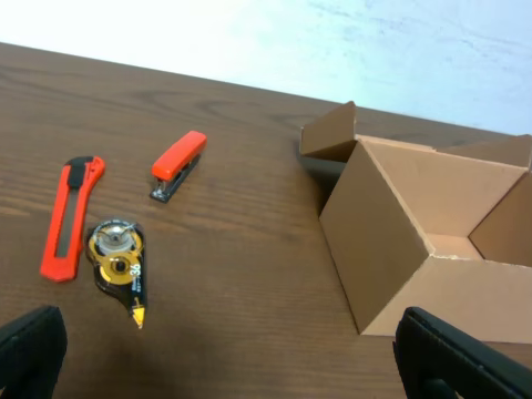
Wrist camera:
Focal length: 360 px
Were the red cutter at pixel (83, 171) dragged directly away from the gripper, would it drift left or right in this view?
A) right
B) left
B
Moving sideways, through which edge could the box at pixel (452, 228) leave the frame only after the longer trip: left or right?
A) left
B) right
A
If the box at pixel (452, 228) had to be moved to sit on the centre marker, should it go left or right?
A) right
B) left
B
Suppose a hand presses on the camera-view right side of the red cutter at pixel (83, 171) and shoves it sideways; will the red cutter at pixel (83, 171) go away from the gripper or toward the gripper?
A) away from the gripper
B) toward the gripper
A
